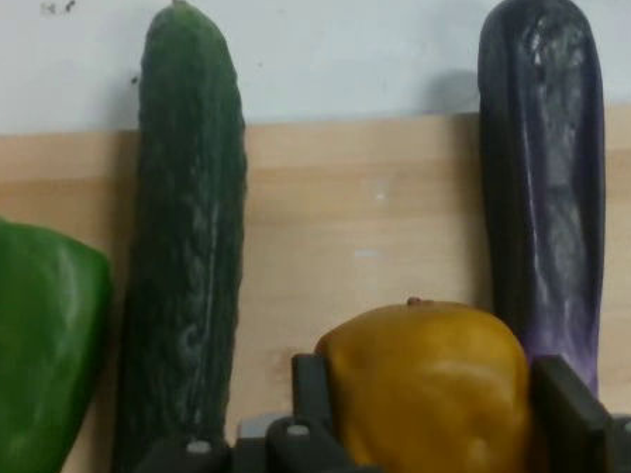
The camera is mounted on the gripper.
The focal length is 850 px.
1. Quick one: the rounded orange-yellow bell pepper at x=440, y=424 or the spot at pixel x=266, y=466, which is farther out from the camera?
the rounded orange-yellow bell pepper at x=440, y=424
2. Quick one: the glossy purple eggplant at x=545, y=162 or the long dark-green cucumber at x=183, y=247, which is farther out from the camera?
the glossy purple eggplant
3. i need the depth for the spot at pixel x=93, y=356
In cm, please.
around 24.6 centimetres
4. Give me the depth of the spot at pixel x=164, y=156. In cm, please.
around 27.2 centimetres
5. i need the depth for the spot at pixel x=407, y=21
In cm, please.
around 37.0 centimetres
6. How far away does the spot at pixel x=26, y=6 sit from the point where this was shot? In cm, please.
around 34.8 centimetres
